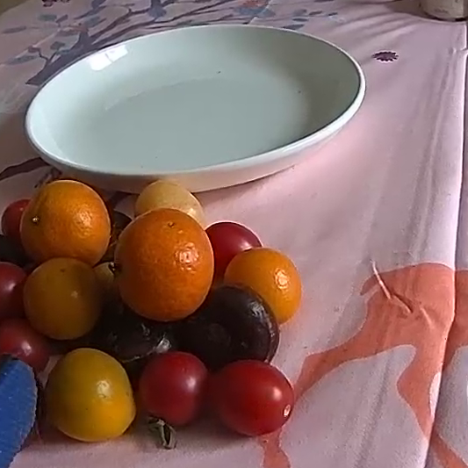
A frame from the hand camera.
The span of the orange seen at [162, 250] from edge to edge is 4 cm.
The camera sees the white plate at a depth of 43 cm.
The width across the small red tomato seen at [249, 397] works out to 3 cm.
